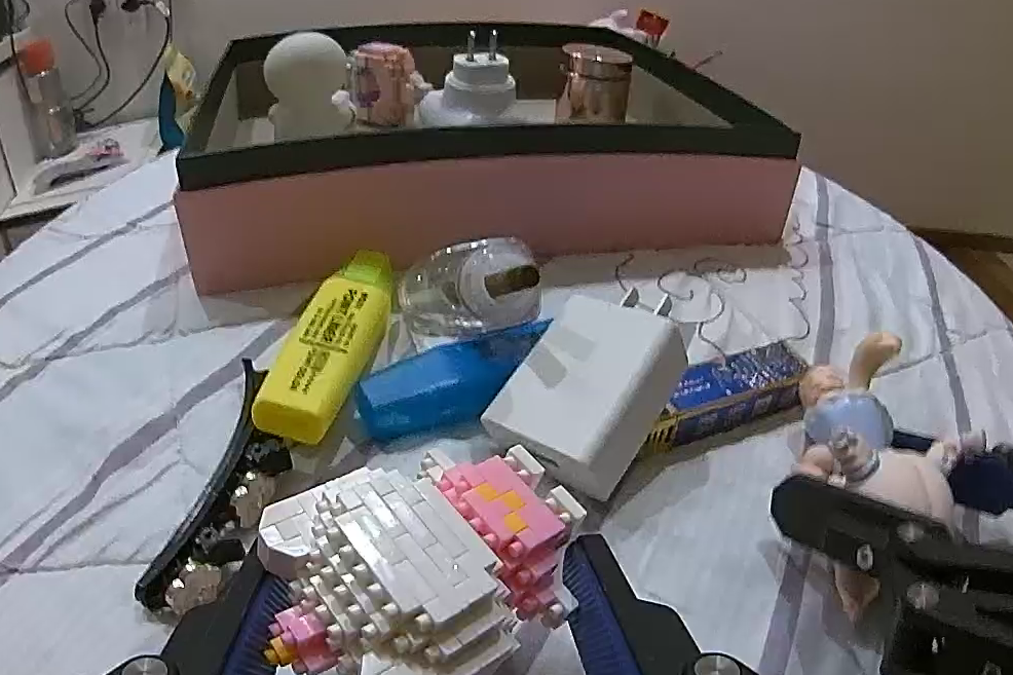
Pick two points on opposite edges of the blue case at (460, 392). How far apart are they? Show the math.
True size: about 2.5 cm
Edges: (447, 343), (468, 420)
Size in the image = sqrt((468 - 447)^2 + (420 - 343)^2) = 80 px
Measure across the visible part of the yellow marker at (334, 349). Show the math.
True size: about 2.5 cm
Edges: (296, 327), (365, 368)
Size in the image = sqrt((365 - 296)^2 + (368 - 327)^2) = 80 px
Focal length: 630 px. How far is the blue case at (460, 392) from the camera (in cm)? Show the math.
Depth = focal length * true size / size in the image = 630 * 2.5 / 80 = 19.7 cm
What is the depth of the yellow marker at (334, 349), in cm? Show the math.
Depth = focal length * true size / size in the image = 630 * 2.5 / 80 = 19.7 cm
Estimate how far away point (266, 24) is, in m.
1.15
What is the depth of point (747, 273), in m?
0.25
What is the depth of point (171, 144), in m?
1.11
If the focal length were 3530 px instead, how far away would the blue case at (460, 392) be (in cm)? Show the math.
Depth = focal length * true size / size in the image = 3530 * 2.5 / 80 = 110.3 cm
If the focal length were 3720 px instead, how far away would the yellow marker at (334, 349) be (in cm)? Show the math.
Depth = focal length * true size / size in the image = 3720 * 2.5 / 80 = 116.2 cm
